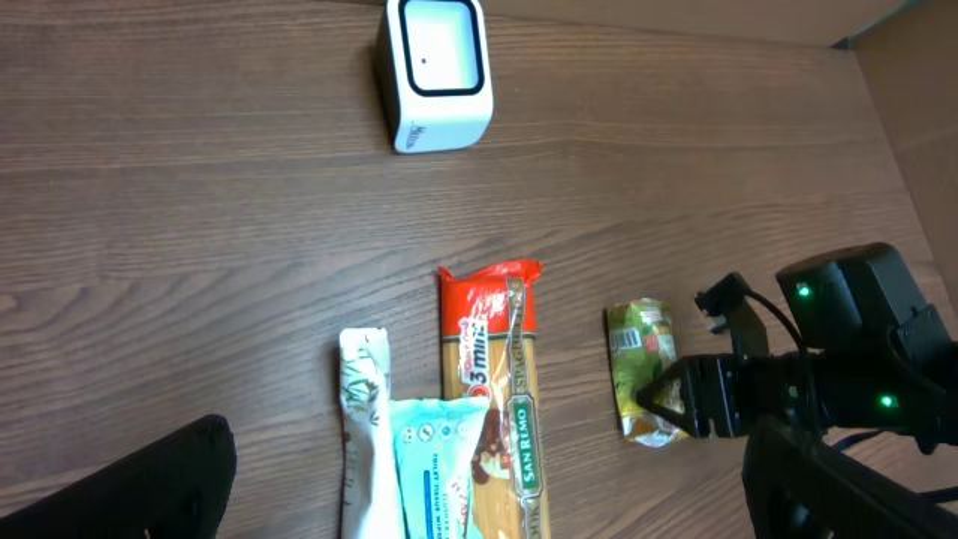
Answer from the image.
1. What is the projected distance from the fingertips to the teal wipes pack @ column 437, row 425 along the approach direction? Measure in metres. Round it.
Still 0.21 m.
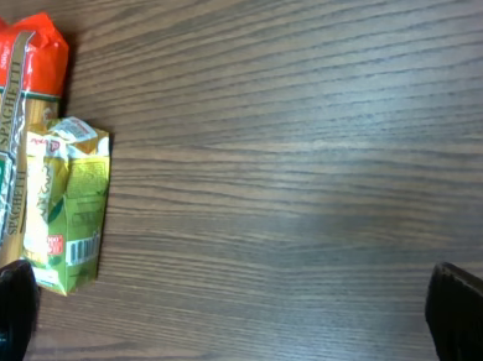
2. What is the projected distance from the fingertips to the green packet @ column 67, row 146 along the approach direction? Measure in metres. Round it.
Still 0.21 m.
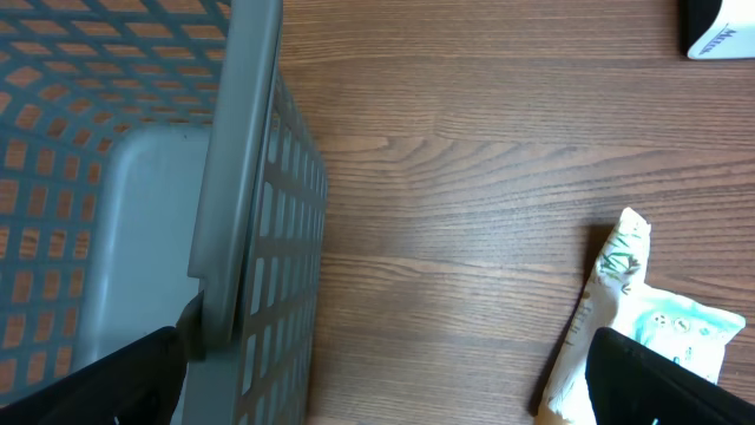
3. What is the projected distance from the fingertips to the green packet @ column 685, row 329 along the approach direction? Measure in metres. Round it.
Still 0.17 m.
